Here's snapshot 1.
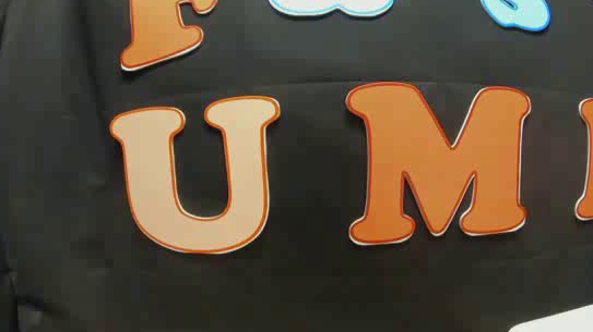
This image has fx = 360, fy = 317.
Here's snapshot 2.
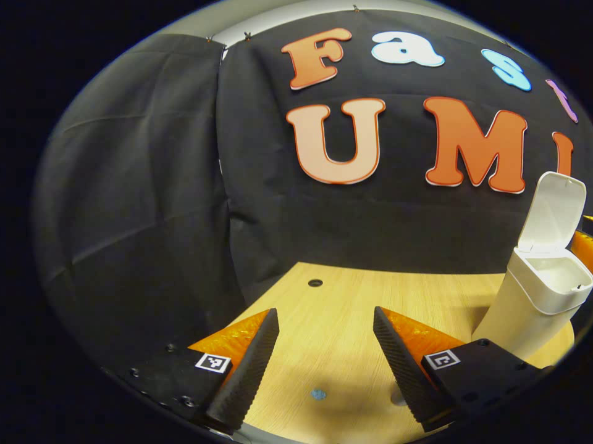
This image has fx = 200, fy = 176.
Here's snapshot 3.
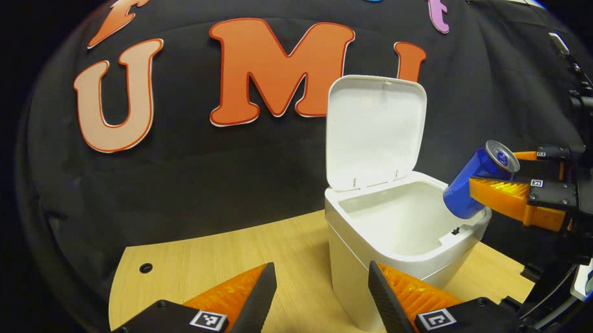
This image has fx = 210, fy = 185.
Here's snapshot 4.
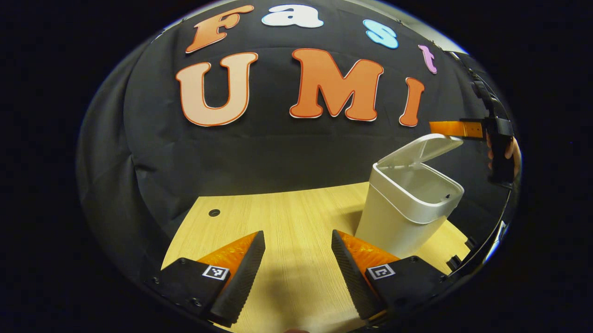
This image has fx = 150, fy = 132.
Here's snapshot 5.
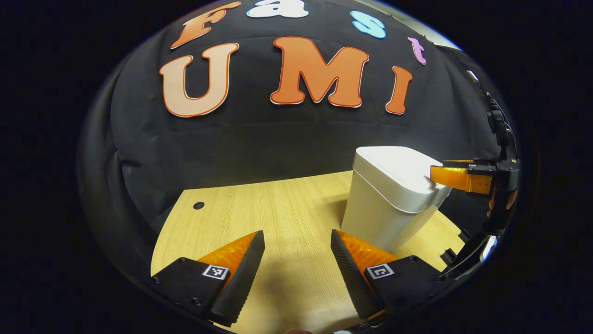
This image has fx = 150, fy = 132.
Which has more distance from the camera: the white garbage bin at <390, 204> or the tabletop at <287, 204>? the tabletop
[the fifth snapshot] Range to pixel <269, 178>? roughly 26.0 in
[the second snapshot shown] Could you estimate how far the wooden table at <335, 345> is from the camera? roughly 14.0 in
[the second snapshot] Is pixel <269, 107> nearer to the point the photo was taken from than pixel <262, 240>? yes
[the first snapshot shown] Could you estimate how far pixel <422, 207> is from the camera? roughly 21.8 in
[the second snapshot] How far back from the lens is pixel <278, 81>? roughly 20.0 in
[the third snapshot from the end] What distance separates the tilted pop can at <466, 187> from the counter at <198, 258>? roughly 26.3 in
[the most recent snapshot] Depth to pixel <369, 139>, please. roughly 27.3 in
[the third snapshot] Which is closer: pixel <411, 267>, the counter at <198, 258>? pixel <411, 267>
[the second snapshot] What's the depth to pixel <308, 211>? roughly 25.1 in
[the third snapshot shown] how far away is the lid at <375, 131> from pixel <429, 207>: roughly 8.0 in
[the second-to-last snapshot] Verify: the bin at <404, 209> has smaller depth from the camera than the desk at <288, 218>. yes
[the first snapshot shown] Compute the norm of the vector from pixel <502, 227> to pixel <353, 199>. roughly 12.0 in
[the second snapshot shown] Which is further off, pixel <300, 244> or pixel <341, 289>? pixel <300, 244>
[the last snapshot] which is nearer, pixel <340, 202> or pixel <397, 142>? pixel <340, 202>
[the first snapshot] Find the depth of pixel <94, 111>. roughly 22.1 in
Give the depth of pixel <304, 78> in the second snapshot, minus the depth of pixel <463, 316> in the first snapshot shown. -4.5 in
